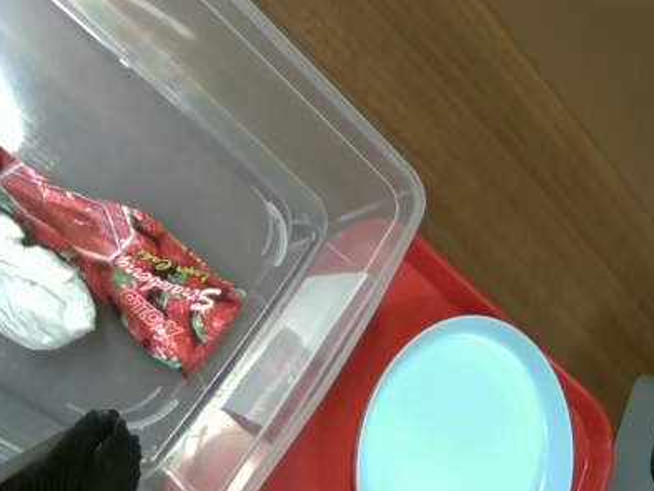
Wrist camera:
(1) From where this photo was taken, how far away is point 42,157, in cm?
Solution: 28.5 centimetres
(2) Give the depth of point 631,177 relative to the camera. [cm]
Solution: 50.3 centimetres
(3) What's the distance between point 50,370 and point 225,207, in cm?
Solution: 11.9 centimetres
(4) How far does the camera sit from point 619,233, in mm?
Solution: 491 millimetres
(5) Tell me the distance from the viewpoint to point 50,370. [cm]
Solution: 27.0 centimetres
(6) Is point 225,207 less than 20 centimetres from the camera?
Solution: No
